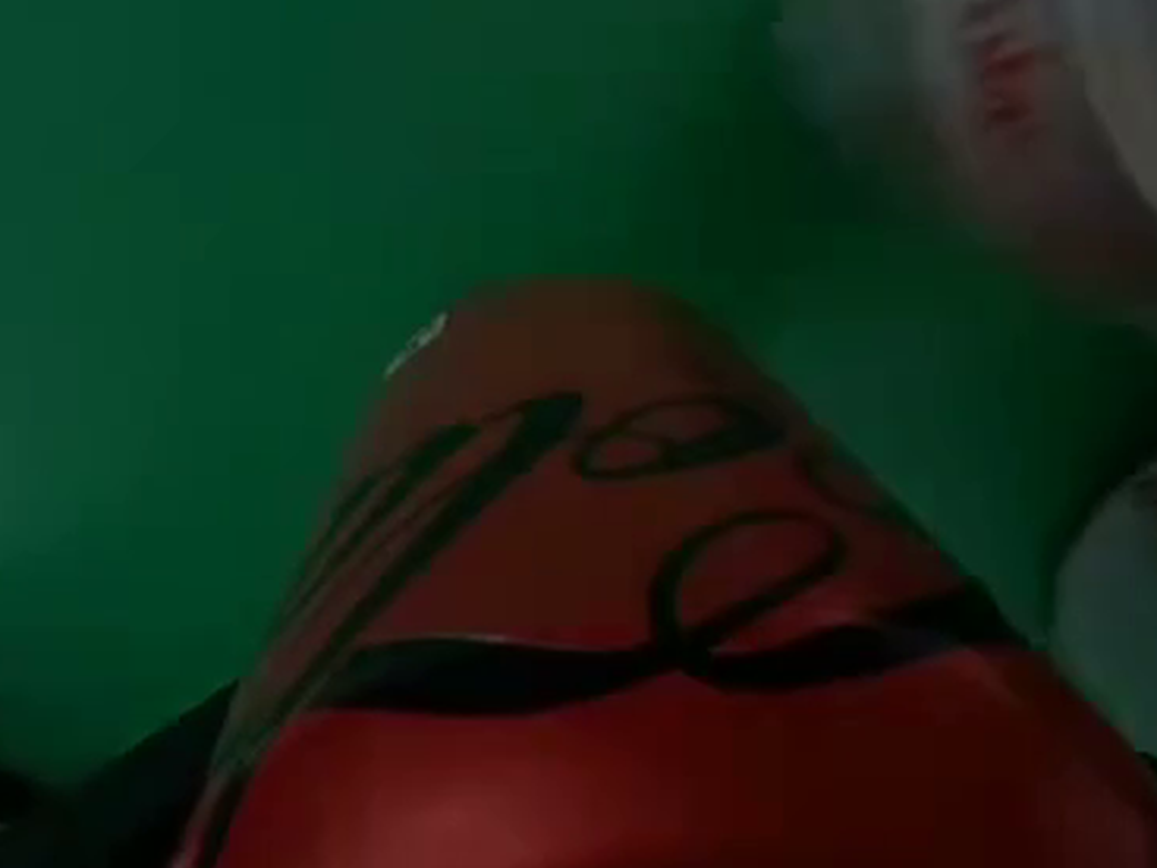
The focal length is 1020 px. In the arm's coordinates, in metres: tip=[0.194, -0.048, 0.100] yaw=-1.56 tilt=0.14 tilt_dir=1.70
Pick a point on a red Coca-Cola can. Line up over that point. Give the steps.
Red Coca-Cola can: at (636, 696)
Spot straight below the gripper: (612, 437)
Error right in the image ≈ 0.005 m
Error up in the image ≈ 0.028 m, after correcting for the viewing angle (in raw pixels, the point is below the landing spot)
Image right, in the arm's axes = (cos(yaw), sin(yaw)) = (cos(-1.56), sin(-1.56)) = (0.011, -1.000)
Image up, in the arm's axes = (-sin(yaw), cos(yaw)) = (1.000, 0.011)
Move = error right × image right + error up × image up = 0.005 × (0.011, -1.000) + 0.028 × (1.000, 0.011) = (0.028, -0.005) m
Target = tip + move = (0.194, -0.048) + (0.028, -0.005) = (0.222, -0.053) m
Distance to move = √(0.028² + (-0.005)²) = 0.028 m
Lined up before moving (within 0.02 m)? 0.028 ≥ 0.02, so no
